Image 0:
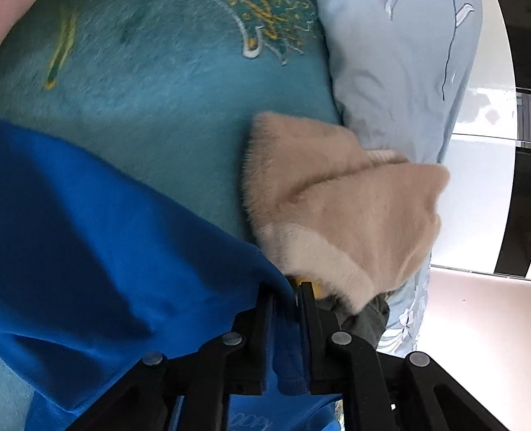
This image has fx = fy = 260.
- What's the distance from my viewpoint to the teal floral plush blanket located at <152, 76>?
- I'd say 13.6 cm.
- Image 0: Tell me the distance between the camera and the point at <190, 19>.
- About 14.4 cm.
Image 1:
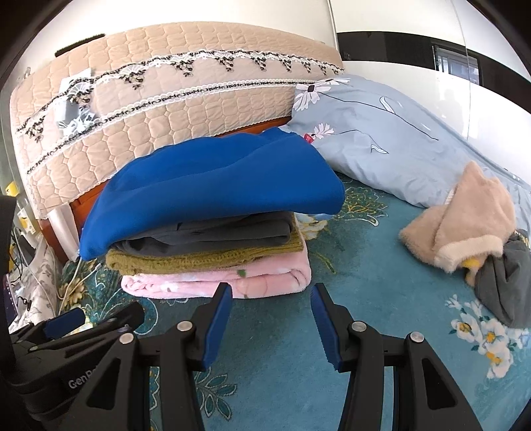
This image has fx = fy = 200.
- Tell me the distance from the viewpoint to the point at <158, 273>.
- 25.2 cm from the camera.
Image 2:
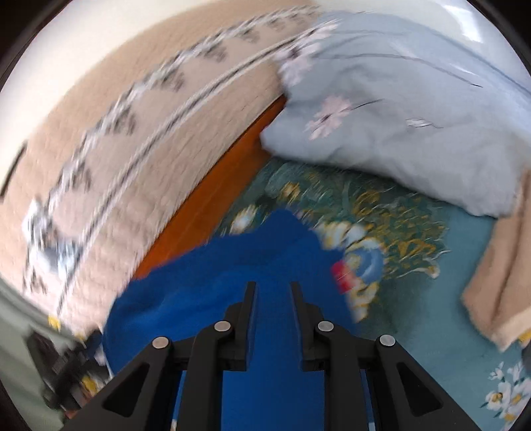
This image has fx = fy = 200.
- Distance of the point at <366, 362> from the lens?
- It's roughly 6.1 cm from the lens.
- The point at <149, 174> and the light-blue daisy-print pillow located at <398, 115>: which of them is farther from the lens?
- The point at <149, 174> lies farther out.
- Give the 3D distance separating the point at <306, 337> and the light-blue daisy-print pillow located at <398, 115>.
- approx 46.9 cm
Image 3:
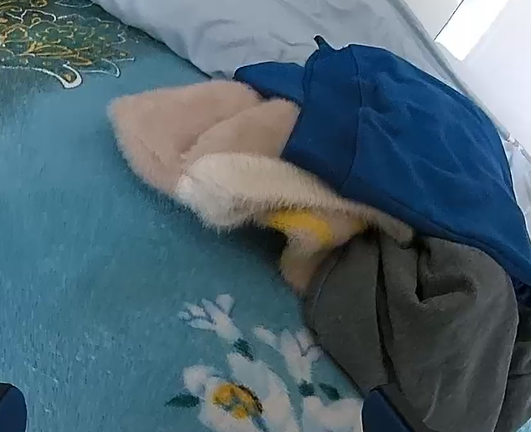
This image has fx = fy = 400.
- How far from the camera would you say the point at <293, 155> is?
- About 25.6 cm.
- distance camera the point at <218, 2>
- I'd say 42.8 cm.
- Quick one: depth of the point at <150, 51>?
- 39.6 cm.
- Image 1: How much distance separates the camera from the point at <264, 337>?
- Depth: 22.9 cm.
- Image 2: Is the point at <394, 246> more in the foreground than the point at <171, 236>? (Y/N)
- Y
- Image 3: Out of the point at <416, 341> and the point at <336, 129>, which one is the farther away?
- The farther one is the point at <336, 129>.
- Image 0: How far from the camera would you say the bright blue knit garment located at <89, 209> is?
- Somewhere near 9.8 cm.
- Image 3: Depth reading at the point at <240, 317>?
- Roughly 22.6 cm.
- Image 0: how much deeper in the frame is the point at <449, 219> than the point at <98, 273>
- That's about 127.4 cm.
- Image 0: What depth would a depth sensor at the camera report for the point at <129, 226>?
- 10.9 cm, roughly.
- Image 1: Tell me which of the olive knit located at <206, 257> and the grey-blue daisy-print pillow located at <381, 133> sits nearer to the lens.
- That's the olive knit.
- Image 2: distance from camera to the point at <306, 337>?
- 7.1 cm or so.
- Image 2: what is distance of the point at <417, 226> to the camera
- About 29.5 cm.
